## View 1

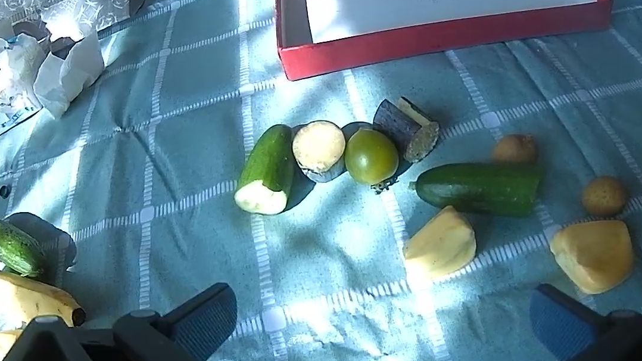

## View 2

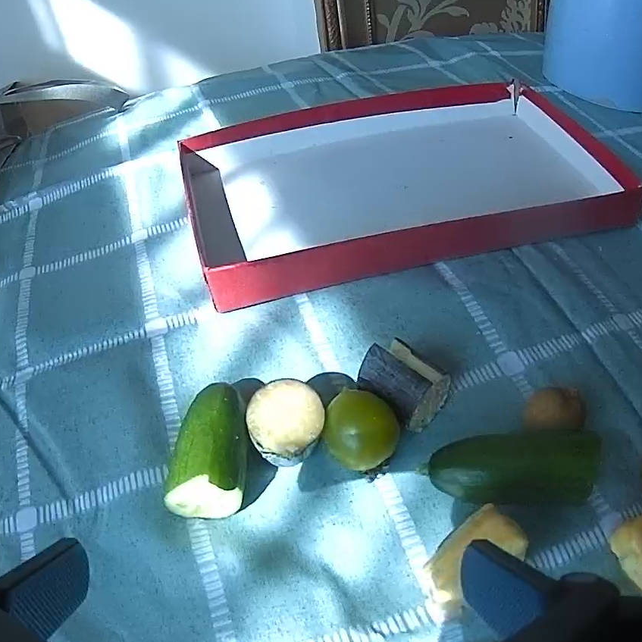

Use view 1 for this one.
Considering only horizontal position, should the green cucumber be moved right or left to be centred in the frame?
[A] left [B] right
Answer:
A
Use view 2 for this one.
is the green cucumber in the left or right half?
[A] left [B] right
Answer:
A
